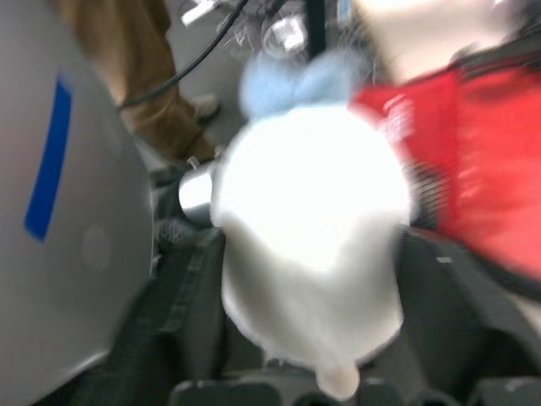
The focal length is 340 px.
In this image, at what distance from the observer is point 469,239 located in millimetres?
180

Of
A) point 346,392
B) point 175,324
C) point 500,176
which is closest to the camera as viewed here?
point 175,324

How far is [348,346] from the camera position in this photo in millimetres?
98

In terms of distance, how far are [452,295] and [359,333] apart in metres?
0.036

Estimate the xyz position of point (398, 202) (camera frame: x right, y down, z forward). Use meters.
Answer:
(0.037, 0.000, 0.097)

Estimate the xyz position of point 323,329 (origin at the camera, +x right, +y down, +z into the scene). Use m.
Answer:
(0.015, 0.036, 0.096)

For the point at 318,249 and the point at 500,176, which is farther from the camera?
the point at 500,176

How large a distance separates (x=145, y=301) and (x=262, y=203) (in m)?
0.043

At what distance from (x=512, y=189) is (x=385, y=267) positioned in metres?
0.142

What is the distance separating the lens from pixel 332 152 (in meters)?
0.098

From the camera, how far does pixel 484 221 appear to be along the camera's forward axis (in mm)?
183

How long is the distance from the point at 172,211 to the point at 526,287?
0.308 meters

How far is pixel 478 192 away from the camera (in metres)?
0.191

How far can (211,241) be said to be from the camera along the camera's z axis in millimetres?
85

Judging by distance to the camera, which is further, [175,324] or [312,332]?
[312,332]

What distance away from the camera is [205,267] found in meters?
0.074

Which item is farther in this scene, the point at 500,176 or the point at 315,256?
the point at 500,176

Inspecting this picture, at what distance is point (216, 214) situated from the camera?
0.100 meters

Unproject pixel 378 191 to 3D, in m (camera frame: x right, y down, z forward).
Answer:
(0.031, -0.003, 0.097)

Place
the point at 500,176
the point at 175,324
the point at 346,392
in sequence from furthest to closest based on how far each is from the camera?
the point at 500,176
the point at 346,392
the point at 175,324

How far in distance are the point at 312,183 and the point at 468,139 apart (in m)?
0.157

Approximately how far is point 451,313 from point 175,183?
370 millimetres

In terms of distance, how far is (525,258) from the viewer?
173 millimetres
